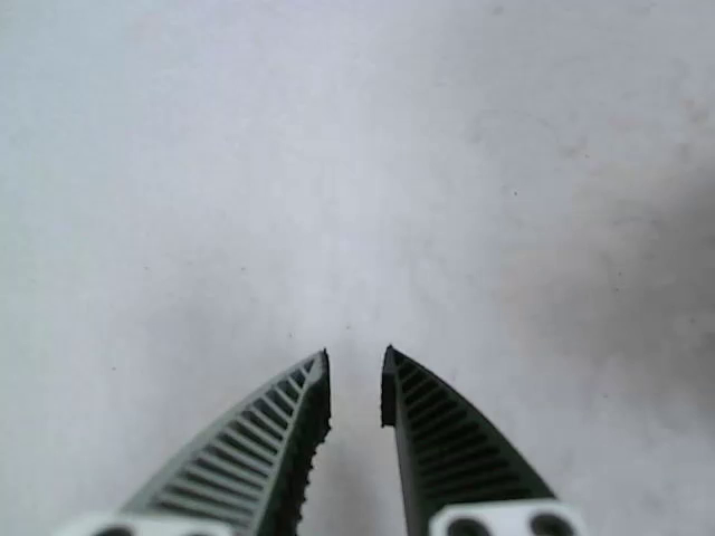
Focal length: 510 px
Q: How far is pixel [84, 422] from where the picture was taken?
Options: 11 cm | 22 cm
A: 22 cm
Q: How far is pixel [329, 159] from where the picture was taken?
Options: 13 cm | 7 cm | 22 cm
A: 22 cm
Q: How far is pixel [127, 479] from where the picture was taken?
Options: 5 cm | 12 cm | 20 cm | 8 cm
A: 20 cm
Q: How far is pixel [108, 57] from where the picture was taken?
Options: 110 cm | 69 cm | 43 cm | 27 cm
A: 27 cm
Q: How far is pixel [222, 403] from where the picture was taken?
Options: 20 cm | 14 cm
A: 20 cm
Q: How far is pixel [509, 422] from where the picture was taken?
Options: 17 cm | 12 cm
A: 17 cm
